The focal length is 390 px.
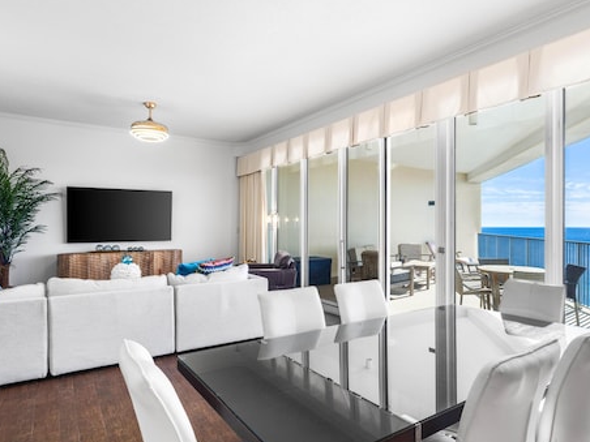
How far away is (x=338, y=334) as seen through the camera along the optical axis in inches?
80.7

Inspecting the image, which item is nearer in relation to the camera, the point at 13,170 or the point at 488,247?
the point at 488,247

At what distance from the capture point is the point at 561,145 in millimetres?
2837

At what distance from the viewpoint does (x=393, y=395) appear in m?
1.30

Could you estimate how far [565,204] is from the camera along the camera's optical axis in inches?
111

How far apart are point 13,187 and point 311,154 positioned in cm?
418

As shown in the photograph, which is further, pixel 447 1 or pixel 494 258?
pixel 494 258

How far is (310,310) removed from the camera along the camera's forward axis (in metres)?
2.25

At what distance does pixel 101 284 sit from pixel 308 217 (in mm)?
3105

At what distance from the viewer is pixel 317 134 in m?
5.24

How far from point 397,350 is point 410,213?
8.35ft

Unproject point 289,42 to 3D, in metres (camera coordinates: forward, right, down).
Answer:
(3.32, -0.04, -1.49)

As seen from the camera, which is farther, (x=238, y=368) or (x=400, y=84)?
(x=400, y=84)

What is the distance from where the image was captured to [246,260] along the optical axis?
7012mm

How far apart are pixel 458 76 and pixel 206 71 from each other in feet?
7.87

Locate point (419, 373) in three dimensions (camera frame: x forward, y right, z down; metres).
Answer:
(1.50, 0.49, 0.60)

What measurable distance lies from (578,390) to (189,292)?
3158 millimetres

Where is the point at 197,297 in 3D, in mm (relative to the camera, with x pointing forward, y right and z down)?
(3771, -905, 729)

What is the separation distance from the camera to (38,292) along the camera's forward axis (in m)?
3.21

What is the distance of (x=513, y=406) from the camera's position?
96cm

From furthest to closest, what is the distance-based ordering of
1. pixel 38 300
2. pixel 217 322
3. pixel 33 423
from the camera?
pixel 217 322 > pixel 38 300 > pixel 33 423

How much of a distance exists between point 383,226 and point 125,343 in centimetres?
368

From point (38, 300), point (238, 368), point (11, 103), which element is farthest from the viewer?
point (11, 103)
